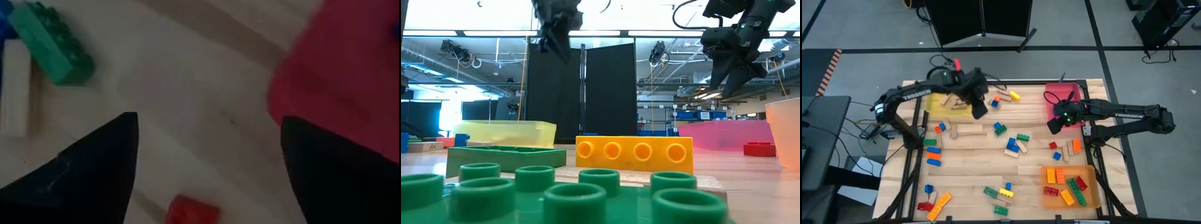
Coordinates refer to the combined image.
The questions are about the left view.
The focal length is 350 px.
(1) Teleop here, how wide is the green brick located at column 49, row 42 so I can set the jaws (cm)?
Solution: 3 centimetres
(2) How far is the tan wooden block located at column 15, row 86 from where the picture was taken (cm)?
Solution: 26 centimetres
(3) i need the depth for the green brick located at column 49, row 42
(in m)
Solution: 0.23 metres
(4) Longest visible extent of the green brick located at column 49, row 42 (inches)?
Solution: 3 inches
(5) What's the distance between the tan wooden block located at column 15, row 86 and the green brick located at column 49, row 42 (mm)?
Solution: 54 millimetres
